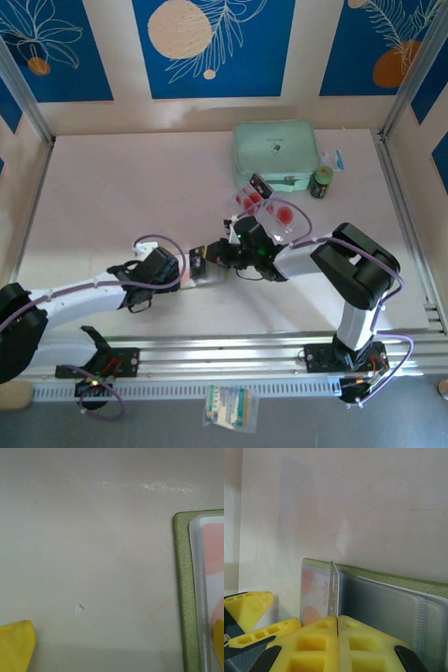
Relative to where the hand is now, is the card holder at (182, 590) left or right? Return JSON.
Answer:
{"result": "right"}
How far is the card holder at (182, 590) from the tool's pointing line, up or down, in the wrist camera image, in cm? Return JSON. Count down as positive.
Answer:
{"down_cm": -1.1}
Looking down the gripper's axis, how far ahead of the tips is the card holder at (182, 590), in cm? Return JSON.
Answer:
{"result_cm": 1.9}
